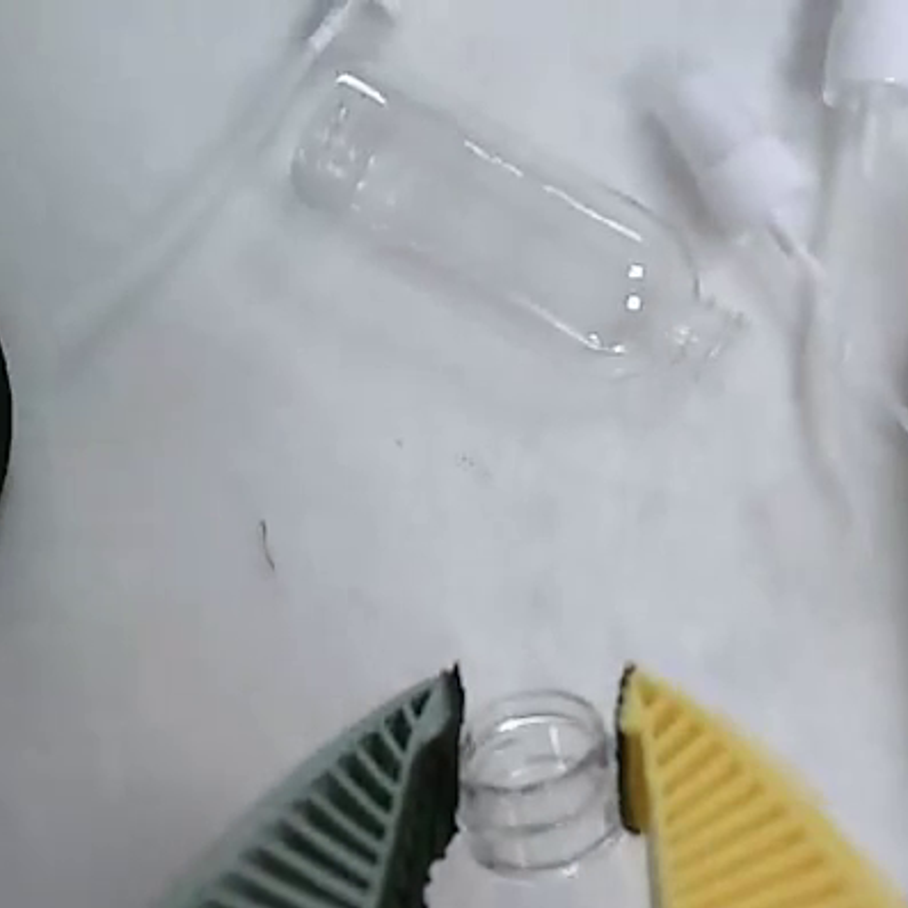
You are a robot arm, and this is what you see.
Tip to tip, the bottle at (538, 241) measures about 12.4 centimeters.
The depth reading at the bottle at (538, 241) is 27.2 centimeters.
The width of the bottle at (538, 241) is 3.9 centimeters.
